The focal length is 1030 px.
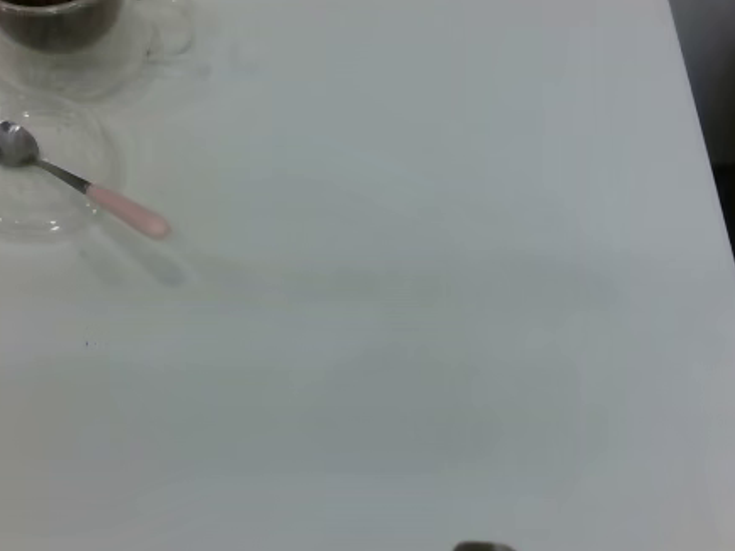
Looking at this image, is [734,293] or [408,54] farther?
[408,54]

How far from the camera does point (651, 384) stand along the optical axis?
516 mm

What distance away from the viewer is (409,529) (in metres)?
0.47

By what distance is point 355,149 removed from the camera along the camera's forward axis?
1.898ft

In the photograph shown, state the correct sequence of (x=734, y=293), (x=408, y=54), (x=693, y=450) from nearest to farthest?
(x=693, y=450)
(x=734, y=293)
(x=408, y=54)

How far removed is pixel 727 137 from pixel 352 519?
0.87 meters

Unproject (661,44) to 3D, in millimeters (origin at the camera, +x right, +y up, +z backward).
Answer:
(174, 137, -636)

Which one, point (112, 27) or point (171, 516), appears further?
point (112, 27)

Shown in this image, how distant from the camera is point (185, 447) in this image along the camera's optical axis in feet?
1.57

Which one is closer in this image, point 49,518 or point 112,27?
point 49,518

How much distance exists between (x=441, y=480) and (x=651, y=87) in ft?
0.91

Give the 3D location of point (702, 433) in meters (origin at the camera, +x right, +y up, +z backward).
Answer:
(0.161, -0.077, -0.504)

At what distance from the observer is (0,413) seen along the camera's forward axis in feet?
1.58

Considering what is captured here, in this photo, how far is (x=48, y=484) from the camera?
0.47m

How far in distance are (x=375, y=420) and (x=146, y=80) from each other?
0.24 meters

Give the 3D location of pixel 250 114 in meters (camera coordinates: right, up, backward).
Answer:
(-0.066, 0.091, -0.586)

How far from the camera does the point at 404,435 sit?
49.1cm

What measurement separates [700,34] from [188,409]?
77.9 centimetres

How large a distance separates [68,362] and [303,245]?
0.442ft

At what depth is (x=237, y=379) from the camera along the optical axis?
19.68 inches

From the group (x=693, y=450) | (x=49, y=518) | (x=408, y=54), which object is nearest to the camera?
(x=49, y=518)

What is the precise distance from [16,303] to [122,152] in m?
0.11

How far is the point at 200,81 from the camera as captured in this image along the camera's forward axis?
59.5cm
